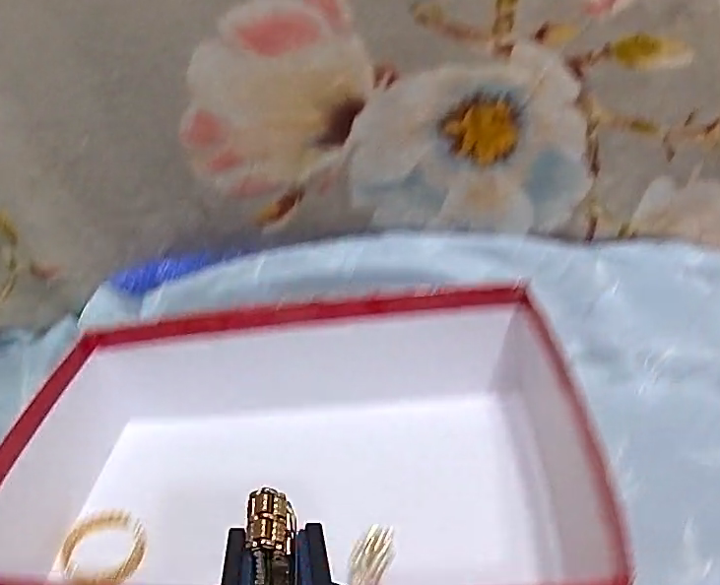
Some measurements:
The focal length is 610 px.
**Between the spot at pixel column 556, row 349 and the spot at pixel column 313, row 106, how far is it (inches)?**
Around 11.4 in.

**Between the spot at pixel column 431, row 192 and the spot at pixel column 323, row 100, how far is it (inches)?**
Around 5.0 in.

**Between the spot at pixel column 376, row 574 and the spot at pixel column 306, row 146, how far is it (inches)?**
Around 14.1 in.

